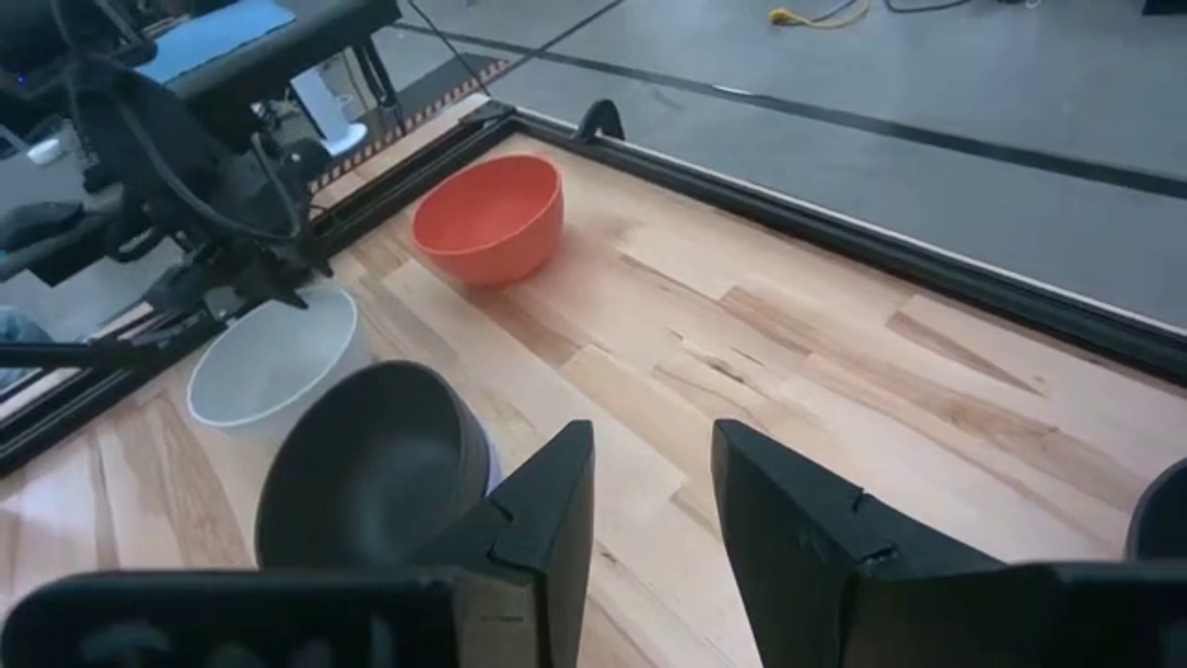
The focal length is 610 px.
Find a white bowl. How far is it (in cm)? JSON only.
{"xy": [290, 349], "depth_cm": 55.5}
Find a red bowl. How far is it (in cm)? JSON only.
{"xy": [488, 219], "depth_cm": 63.4}
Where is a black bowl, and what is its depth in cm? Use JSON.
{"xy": [381, 466], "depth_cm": 36.7}
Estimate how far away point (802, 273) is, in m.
0.49
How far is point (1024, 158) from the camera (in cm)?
171.8
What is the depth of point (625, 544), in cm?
37.6
